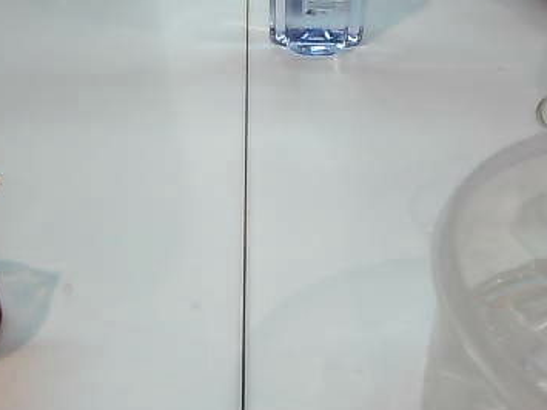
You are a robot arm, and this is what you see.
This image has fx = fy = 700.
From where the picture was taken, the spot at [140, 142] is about 36.8 cm away.
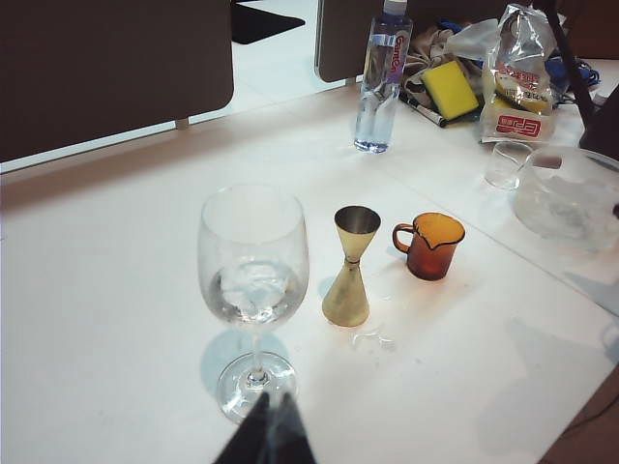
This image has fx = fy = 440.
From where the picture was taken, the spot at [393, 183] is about 68.6 cm away.
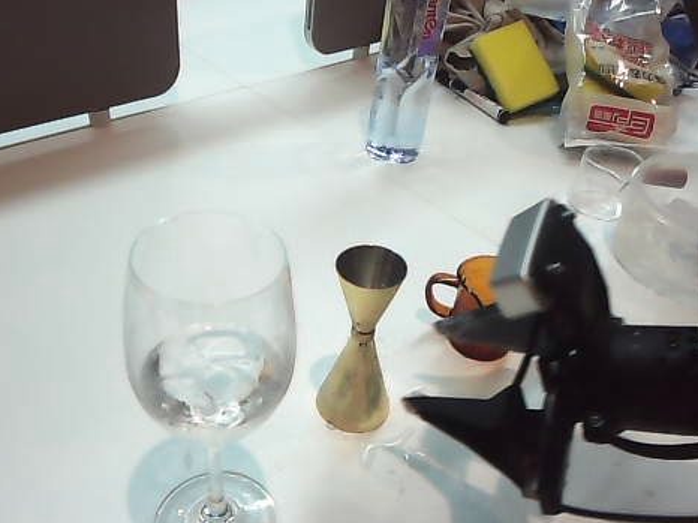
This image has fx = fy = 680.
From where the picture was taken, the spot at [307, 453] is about 44.3 cm away.
